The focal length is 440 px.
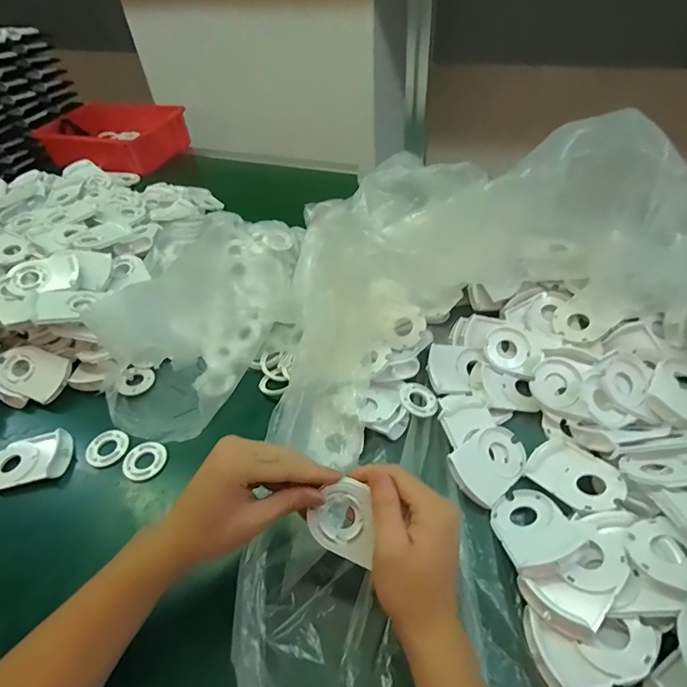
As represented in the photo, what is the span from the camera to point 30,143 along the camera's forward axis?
110.0 centimetres

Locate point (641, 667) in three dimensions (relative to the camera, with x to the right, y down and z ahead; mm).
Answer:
(205, 223, 304)

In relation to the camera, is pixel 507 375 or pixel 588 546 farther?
pixel 507 375

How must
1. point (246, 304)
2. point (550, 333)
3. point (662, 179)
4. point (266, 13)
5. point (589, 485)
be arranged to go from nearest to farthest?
point (589, 485)
point (662, 179)
point (550, 333)
point (246, 304)
point (266, 13)

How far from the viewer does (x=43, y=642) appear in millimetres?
298

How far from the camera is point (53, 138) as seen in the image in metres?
1.042

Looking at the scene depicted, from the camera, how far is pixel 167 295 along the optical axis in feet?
1.784

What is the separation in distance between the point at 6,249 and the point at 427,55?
0.758m

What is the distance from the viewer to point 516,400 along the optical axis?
48.3 cm

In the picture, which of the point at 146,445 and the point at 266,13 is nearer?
the point at 146,445

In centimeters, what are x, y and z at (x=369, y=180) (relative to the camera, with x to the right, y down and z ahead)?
(3.7, -22.8, 61.8)

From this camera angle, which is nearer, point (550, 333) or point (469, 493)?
point (469, 493)

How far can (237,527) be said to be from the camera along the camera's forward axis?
0.314 meters

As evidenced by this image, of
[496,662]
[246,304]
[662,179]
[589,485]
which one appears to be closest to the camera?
[496,662]

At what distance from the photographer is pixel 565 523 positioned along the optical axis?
0.365 m

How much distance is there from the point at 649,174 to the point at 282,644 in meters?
0.549

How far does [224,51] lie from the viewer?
174.7cm

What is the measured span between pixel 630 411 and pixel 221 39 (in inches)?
76.17

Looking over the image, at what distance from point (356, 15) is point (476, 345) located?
1.853 meters

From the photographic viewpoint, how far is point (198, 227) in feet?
2.240

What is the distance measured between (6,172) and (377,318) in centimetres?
109.0

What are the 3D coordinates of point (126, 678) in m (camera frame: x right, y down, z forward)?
(-0.167, 0.258, 0.340)

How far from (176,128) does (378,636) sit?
110.4 cm
